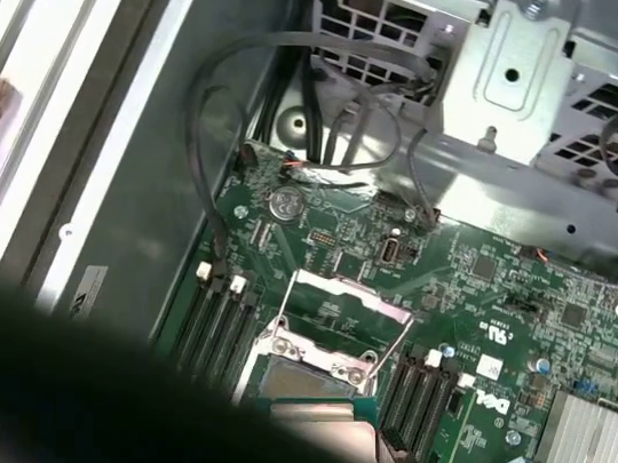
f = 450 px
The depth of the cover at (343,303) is 26.5 cm.
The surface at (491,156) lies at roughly 19.8 cm from the camera.
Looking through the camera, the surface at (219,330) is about 25.8 cm away.
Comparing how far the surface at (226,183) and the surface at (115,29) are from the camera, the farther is the surface at (226,183).
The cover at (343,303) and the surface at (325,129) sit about 11.4 cm from each other.
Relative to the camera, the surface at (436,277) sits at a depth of 26.9 cm.
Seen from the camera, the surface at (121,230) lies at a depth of 16.7 cm.
